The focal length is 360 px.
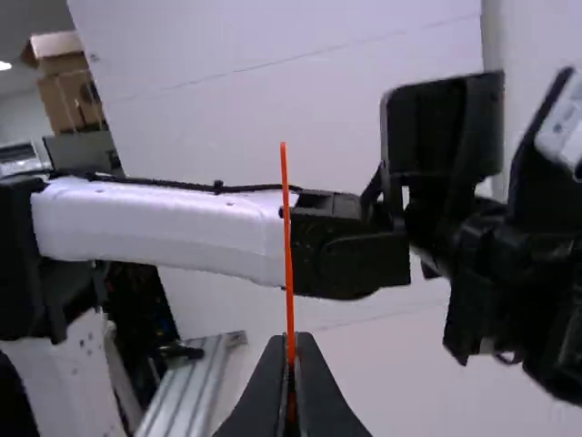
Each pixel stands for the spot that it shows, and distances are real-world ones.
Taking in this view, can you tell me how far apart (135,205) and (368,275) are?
15.8cm

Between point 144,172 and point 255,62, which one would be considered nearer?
point 255,62

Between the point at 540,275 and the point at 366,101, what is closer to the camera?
the point at 540,275

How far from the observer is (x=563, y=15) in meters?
0.533

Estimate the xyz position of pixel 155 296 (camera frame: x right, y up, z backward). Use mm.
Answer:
(-698, -374, -1810)

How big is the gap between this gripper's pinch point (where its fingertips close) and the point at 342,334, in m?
0.767

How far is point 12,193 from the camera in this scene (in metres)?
0.224

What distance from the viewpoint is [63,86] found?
245.6 centimetres

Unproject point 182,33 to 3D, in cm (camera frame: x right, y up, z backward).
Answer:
(-21.4, 36.9, -69.1)

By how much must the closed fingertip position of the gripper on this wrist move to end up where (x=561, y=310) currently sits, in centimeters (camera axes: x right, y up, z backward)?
(10.0, 0.2, -3.7)

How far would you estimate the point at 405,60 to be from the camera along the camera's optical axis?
0.702 metres

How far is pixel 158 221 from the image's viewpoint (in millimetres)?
237

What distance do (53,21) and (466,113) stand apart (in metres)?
3.832

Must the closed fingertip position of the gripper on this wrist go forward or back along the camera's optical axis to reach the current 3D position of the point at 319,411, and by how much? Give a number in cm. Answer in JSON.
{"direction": "back", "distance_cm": 3.7}

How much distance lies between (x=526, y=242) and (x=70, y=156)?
172.2 centimetres

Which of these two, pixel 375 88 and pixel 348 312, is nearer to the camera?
pixel 375 88

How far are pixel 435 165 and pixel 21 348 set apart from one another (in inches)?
13.17

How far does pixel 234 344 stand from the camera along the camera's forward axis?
2.797 feet

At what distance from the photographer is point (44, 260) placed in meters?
0.253

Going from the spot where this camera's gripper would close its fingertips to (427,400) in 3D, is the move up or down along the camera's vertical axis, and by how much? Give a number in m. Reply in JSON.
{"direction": "down", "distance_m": 0.264}

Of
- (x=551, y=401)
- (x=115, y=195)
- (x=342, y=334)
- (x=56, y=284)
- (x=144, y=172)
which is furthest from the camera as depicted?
(x=342, y=334)

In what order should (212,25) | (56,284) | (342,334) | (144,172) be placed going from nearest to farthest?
(56,284), (212,25), (144,172), (342,334)

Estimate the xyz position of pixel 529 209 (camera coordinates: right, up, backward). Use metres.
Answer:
(0.099, 0.005, -0.147)

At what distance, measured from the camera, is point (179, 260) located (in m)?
0.243

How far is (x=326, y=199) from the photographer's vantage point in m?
0.248

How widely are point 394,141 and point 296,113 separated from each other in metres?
0.553

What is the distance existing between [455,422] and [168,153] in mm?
716
